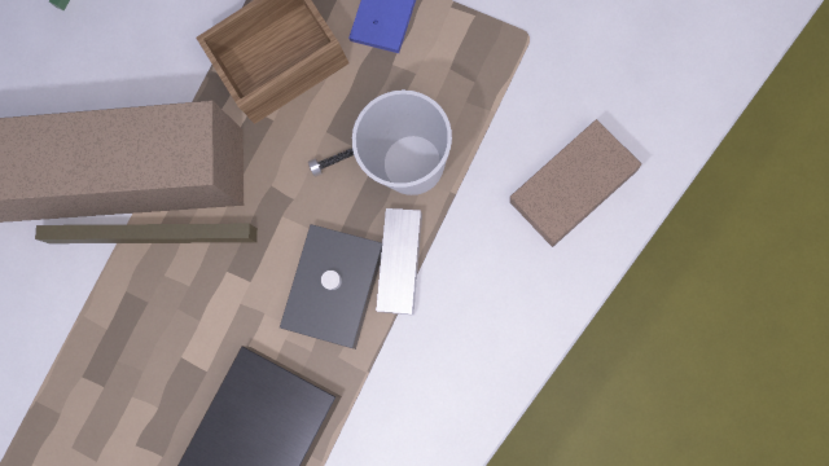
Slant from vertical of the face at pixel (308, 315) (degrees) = 90
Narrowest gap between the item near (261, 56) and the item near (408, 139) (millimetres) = 74
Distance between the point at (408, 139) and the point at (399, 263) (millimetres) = 109
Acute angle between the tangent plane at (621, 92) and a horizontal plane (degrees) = 0
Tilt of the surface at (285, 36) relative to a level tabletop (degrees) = 0
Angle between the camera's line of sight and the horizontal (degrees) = 78
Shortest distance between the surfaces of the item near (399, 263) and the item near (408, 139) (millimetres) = 13
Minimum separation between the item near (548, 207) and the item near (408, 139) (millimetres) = 58
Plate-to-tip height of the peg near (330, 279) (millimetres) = 9
